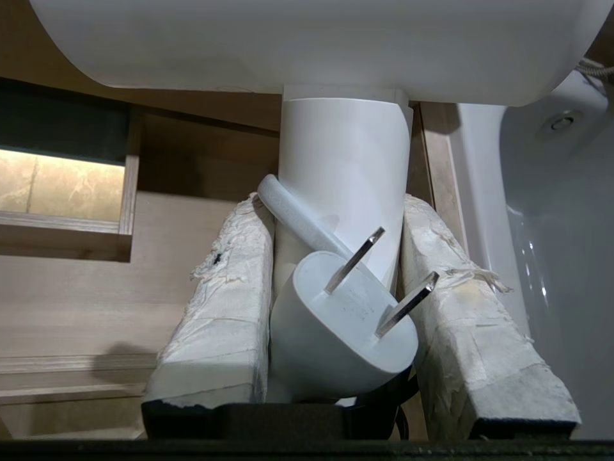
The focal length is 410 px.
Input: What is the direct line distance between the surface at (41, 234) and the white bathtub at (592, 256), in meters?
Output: 1.279 meters.
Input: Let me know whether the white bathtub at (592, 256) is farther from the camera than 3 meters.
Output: No.
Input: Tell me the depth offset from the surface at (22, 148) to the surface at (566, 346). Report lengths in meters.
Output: 0.471 meters.
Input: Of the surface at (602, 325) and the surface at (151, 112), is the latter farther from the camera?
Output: No.
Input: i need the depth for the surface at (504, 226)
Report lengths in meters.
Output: 0.599 meters.
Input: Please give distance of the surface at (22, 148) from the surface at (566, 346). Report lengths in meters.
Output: 1.381 meters.
